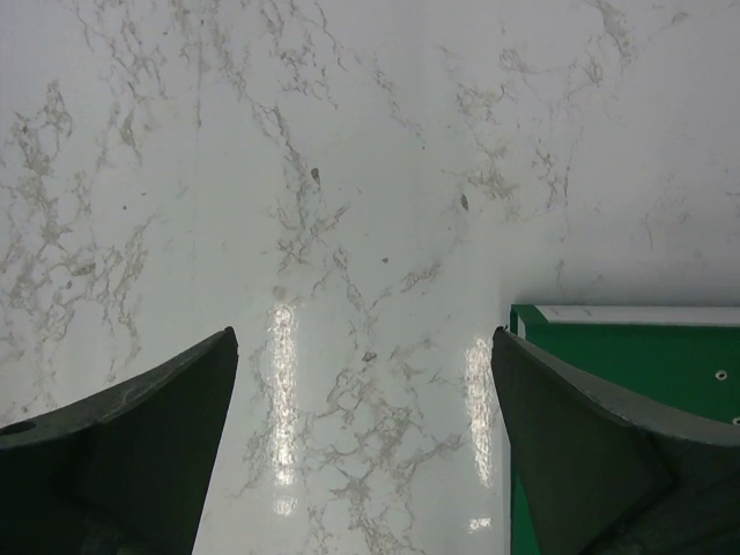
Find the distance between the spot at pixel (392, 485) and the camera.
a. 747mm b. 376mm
b

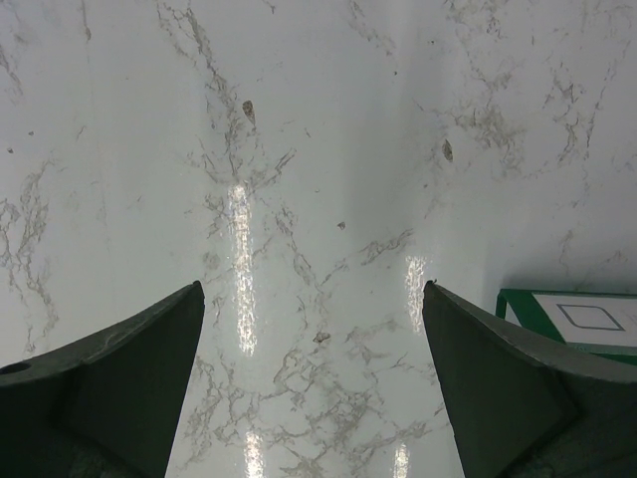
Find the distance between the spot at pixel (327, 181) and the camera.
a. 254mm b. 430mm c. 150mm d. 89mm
a

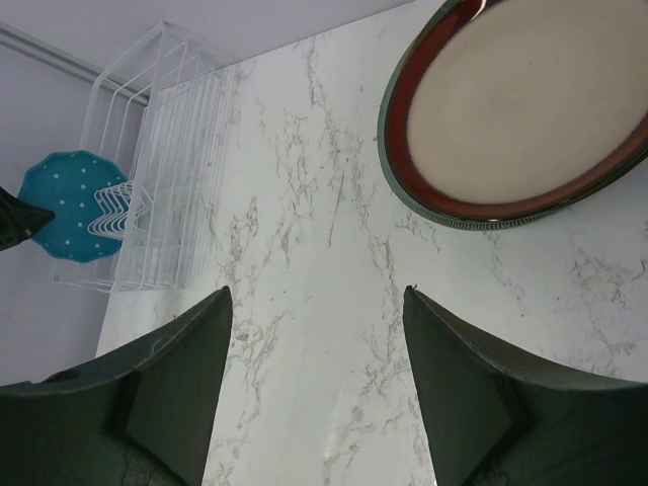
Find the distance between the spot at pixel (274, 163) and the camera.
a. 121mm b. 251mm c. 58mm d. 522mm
d

